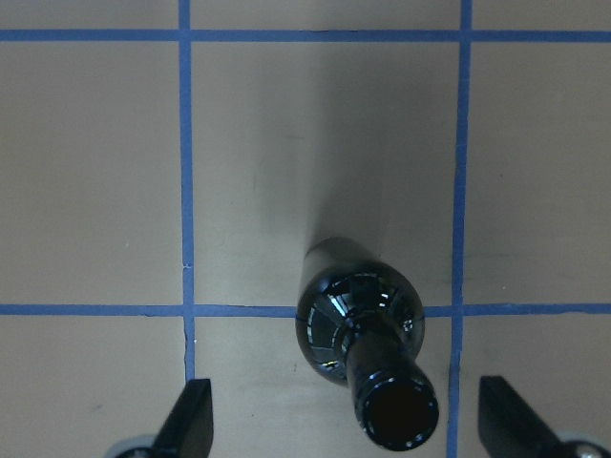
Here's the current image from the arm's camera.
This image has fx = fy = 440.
Expressed in the hand's own frame, the displacement to the bottle near (359, 320) is 0.5 inches right, 0.2 inches up and 2.4 inches forward.
